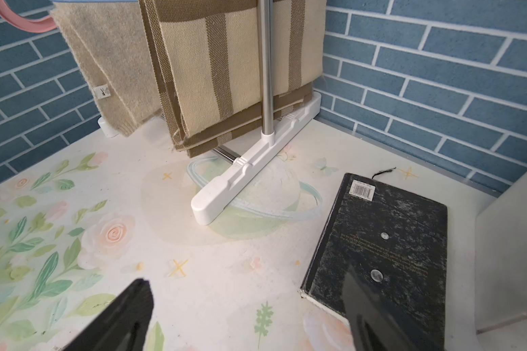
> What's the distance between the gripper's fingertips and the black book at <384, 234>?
approximately 12.6 inches
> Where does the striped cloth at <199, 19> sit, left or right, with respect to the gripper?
left
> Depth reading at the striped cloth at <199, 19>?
approximately 10.8 inches
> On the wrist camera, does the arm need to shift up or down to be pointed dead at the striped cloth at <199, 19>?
up
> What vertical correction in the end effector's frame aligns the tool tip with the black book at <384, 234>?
down 6.2 inches
